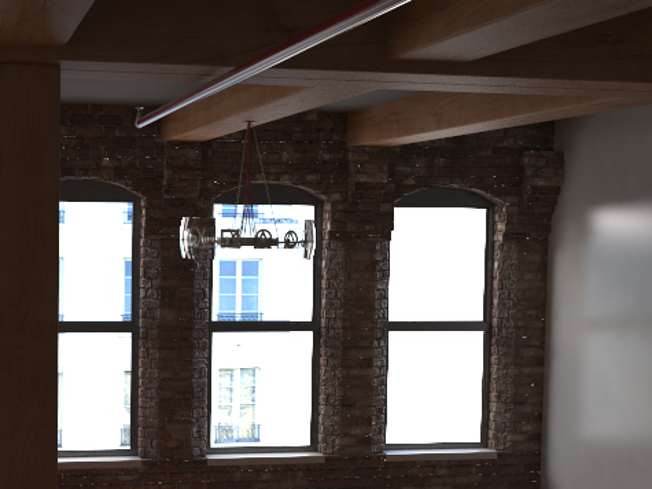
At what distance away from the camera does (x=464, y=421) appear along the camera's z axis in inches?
401

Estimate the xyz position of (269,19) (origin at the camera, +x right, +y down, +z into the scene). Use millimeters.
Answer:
(-204, -801, 4392)

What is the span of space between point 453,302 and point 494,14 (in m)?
6.63

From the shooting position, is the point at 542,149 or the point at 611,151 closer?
the point at 611,151

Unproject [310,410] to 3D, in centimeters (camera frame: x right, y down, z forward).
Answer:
(-12, 133, 979)

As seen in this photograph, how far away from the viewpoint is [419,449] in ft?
32.9

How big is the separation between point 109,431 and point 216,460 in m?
0.87

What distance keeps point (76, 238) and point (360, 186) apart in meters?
2.23

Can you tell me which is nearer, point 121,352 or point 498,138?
point 121,352

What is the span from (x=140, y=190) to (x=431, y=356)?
279 centimetres

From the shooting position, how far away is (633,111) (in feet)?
29.6

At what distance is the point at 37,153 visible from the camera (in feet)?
14.0

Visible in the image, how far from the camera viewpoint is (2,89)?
423cm

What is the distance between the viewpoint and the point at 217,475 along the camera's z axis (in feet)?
30.8

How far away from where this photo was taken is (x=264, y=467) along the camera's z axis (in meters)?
9.52

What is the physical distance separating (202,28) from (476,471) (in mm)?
6522

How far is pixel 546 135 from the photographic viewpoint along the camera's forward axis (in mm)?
10116

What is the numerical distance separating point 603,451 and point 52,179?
612cm

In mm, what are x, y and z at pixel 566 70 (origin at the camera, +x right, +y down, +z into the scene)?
(892, -649, 4740)

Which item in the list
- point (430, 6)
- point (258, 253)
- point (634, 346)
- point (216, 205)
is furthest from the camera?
point (216, 205)

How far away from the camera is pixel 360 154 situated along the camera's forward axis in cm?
946

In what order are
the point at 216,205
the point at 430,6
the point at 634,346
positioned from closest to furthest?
the point at 430,6
the point at 634,346
the point at 216,205
